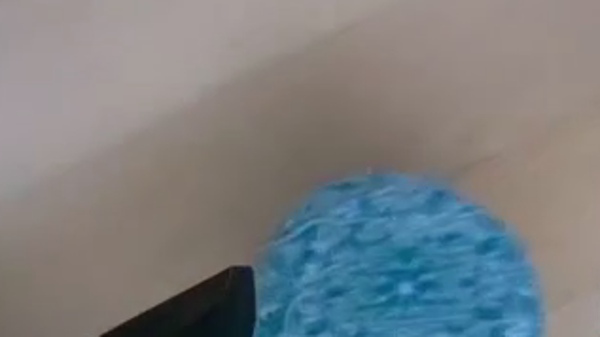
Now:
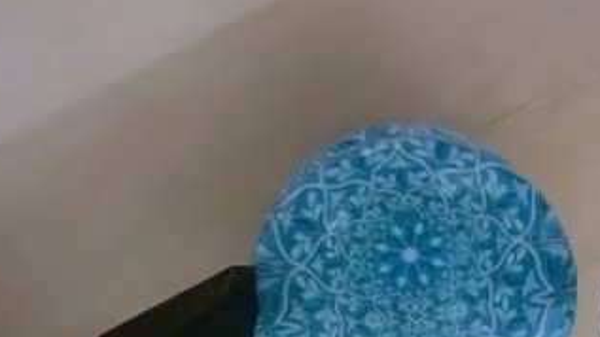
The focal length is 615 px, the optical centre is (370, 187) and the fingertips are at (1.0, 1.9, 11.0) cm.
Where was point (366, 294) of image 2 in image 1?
[362, 321]
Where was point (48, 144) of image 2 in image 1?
[65, 189]
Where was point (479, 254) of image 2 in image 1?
[464, 290]
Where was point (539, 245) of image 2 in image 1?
[515, 285]
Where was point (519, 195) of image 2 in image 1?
[503, 239]
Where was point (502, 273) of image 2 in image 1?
[482, 308]
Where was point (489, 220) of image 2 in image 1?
[474, 260]
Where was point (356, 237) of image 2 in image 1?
[358, 269]
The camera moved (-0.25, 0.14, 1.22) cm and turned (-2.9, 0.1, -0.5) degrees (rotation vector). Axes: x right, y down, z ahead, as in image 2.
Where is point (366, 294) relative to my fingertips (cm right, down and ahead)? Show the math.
Same point in image 1: (362, 321)
Lens distortion: small
With the camera's turn undone = (362, 321) rotated by (2.9, -0.1, 0.5) degrees = (360, 289)
Disparity in x = 360 - 366 = -6 px, too small to triangulate
Depth ~ 11.5 cm
Right of the camera = (x - centre x) * depth / focal length = (366 - 370) * 11.5 / 615 = -0.1 cm
Down from the camera = (y - centre y) * depth / focal length = (294 - 187) * 11.5 / 615 = 2.0 cm
From the fingertips = (right, down, depth) - fingertips = (-0.1, 2.0, 11.5) - (1.0, 1.9, 11.0) = (-1.1, 0.1, 0.5) cm
If I closed now, would that point be between the fingertips? yes
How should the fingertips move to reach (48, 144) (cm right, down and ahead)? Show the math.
Same point in image 1: (65, 189)
Lens distortion: small, but the shift is too small to rely on once the turn is undone
Depth ~ 13.4 cm
Right of the camera = (x - centre x) * depth / focal length = (48 - 370) * 13.4 / 615 = -7.0 cm
Down from the camera = (y - centre y) * depth / focal length = (144 - 187) * 13.4 / 615 = -0.9 cm
From the fingertips = (right, down, depth) - fingertips = (-7.0, -0.9, 13.4) - (1.0, 1.9, 11.0) = (-8.0, -2.8, 2.4) cm
If I closed now, would that point be between the fingertips? no
